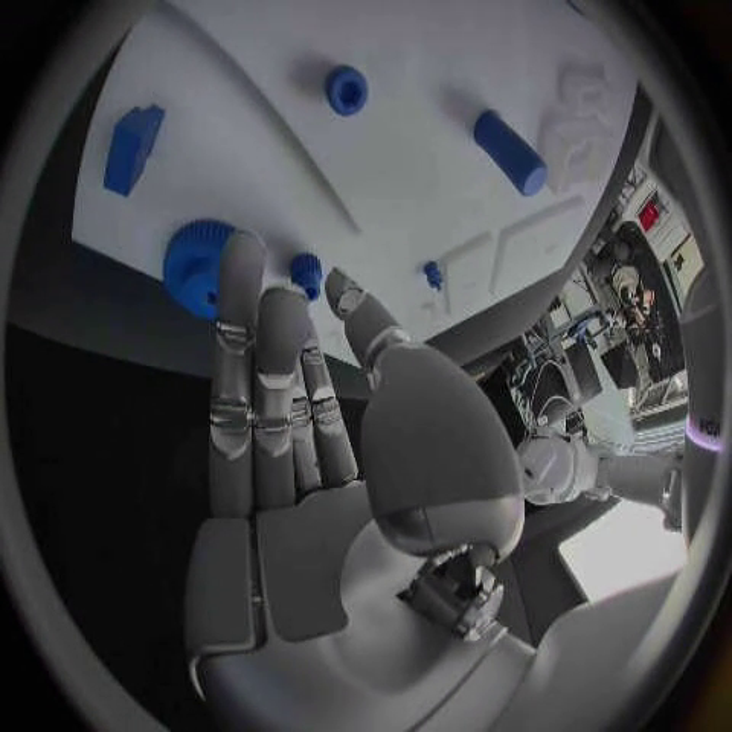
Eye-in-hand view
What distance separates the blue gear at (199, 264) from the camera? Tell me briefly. 0.082 m from the camera.
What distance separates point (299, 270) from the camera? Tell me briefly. 0.119 m from the camera.
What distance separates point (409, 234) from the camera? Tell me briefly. 0.132 m from the camera.
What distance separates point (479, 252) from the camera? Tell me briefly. 0.157 m from the camera.
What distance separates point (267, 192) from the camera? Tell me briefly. 0.082 m from the camera.
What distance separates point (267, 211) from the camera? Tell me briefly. 0.090 m from the camera.
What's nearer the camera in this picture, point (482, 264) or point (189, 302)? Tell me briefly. point (189, 302)
